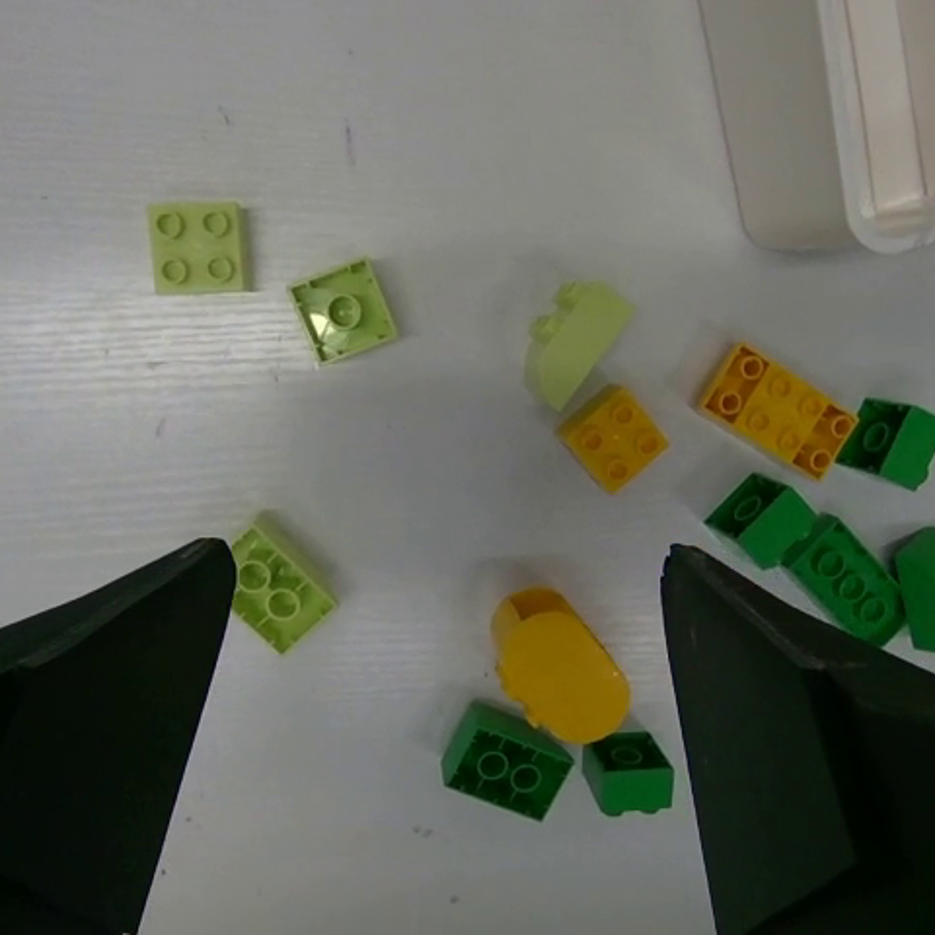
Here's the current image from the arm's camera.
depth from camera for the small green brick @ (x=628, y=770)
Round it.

32 cm

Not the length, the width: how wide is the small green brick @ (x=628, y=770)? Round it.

4 cm

